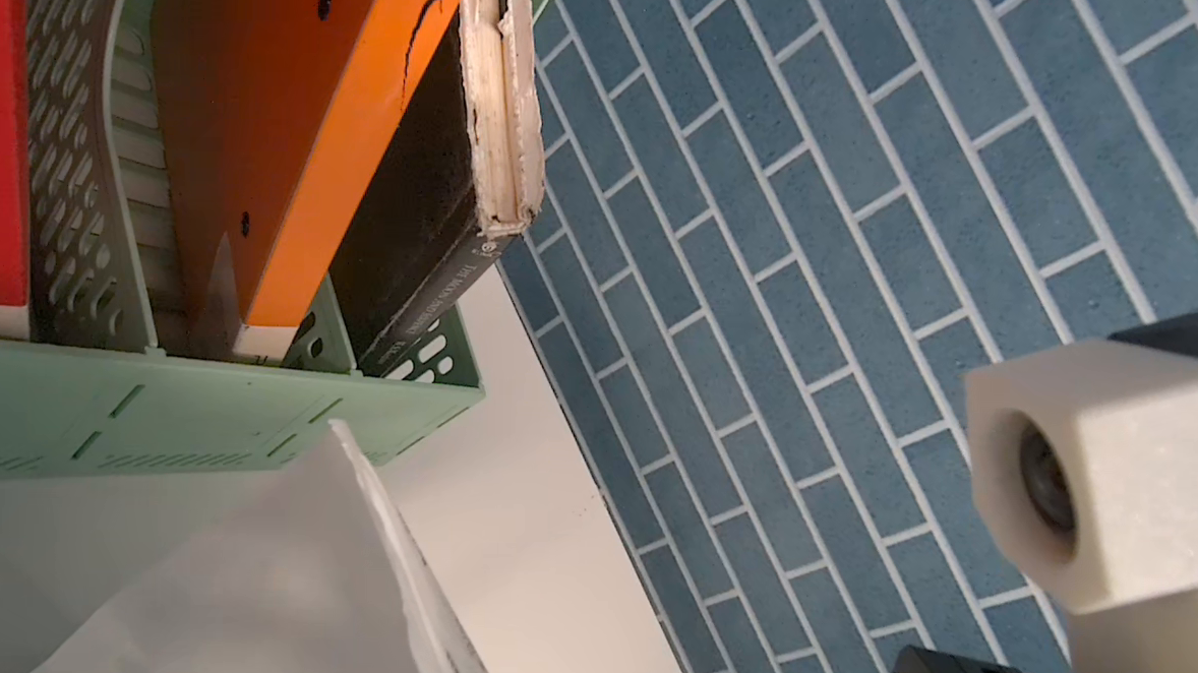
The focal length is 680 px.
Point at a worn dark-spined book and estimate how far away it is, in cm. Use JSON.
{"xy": [455, 195], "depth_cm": 20.5}
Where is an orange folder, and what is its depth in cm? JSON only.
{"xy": [306, 98], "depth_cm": 18.5}
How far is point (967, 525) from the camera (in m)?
0.50
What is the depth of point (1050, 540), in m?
0.10
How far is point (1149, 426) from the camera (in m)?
0.08
